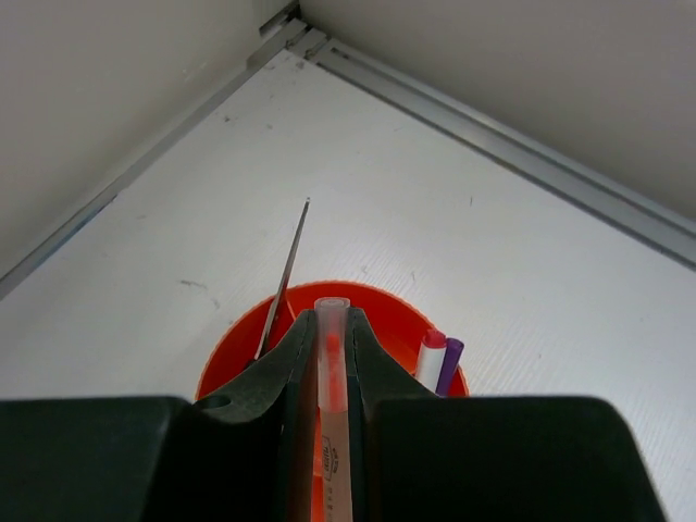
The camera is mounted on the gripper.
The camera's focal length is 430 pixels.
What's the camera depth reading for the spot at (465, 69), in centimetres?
About 43.5 cm
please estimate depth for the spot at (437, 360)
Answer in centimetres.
About 22.4 cm
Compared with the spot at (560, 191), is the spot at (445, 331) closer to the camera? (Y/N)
Y
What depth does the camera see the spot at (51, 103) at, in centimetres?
About 33.6 cm
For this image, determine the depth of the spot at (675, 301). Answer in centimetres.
About 34.8 cm
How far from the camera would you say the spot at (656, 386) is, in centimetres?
About 32.2 cm
